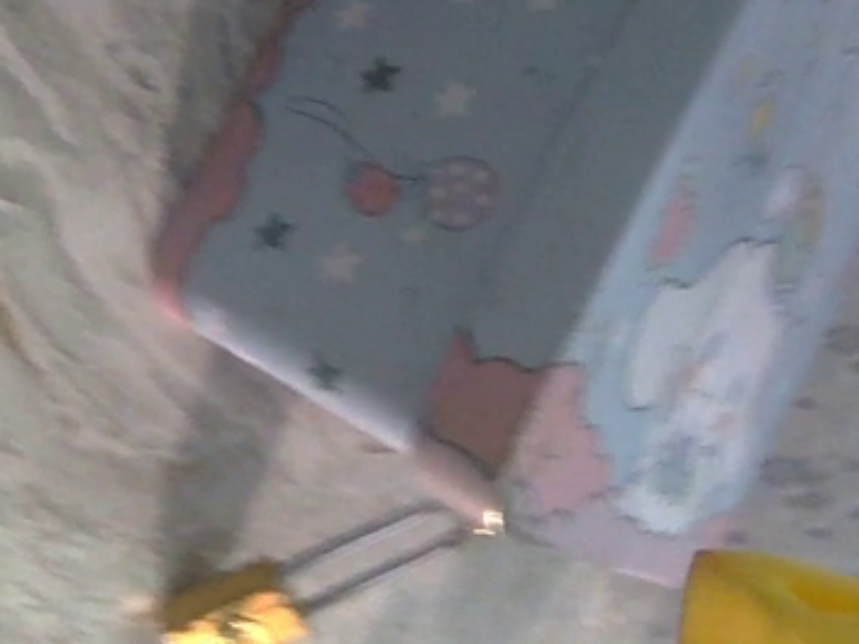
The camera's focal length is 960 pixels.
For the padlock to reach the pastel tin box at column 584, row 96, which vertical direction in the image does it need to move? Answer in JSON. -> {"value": "up"}
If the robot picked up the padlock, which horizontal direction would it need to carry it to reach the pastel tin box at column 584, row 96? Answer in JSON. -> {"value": "right"}
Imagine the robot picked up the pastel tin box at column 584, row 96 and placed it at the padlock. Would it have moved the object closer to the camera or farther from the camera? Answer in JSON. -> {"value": "farther"}
